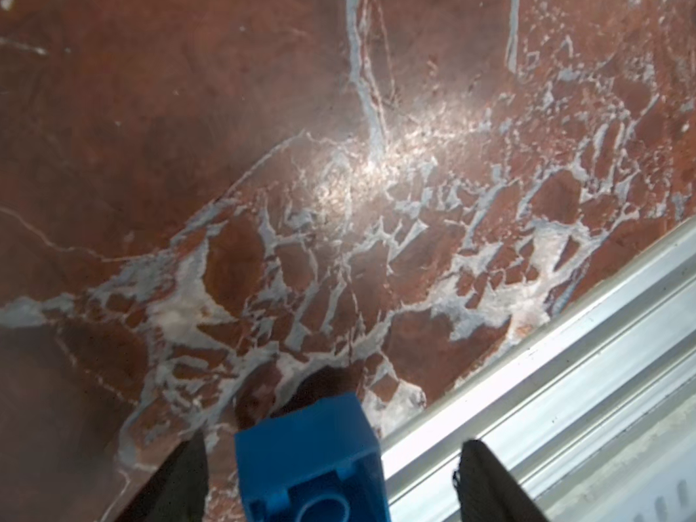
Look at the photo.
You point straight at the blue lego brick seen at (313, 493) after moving 0.3cm to the left and 1.1cm down.
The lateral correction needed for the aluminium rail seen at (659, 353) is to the right.
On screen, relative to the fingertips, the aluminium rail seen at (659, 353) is higher.
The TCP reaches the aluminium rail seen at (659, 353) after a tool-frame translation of 11.7cm to the right, 2.3cm down and 5.6cm forward.
